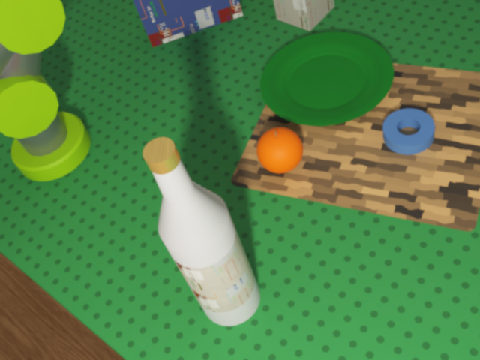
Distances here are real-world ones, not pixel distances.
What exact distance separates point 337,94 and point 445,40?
202mm

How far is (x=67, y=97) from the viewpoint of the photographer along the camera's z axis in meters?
1.09

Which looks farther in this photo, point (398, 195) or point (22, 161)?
point (22, 161)

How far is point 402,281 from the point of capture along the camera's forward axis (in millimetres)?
745

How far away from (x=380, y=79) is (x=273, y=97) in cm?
16.8

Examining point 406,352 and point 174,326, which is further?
point 174,326

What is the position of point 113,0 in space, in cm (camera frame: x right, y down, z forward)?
(-25.8, -36.7, 124.1)

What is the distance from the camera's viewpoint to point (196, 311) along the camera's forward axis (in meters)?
0.78

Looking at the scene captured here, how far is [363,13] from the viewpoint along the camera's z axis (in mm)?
1058

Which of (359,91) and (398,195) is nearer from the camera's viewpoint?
(398,195)

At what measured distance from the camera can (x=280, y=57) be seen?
1012 mm

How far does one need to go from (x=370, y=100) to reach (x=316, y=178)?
6.07 inches

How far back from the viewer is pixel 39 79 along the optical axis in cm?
86.5

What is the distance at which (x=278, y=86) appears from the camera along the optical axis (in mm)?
976

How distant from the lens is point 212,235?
0.61 m

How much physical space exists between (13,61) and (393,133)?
53.6cm

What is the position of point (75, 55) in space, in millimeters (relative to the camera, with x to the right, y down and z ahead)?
(-314, -238, 1157)
